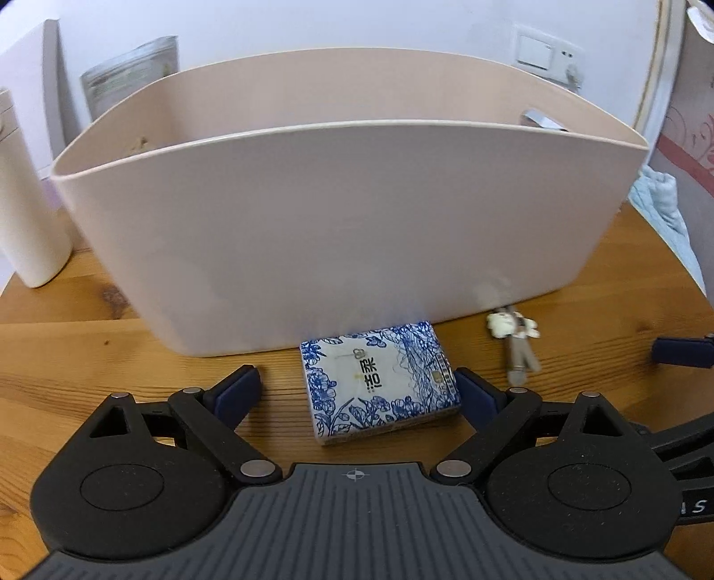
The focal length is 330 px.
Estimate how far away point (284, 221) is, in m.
0.095
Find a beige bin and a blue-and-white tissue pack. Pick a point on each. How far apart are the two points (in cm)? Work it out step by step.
Beige bin: at (325, 192), depth ≈ 8.9 cm
Blue-and-white tissue pack: at (385, 379), depth ≈ 13.4 cm
Difference across the image ≈ 6.7 cm
Depth difference = 13.4 − 8.9 = 4.5 cm
Total distance = √(difference across the image² + depth difference²) = √(6.7² + 4.5²) = 8.1 cm
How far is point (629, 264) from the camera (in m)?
0.226
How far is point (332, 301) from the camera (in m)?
0.132
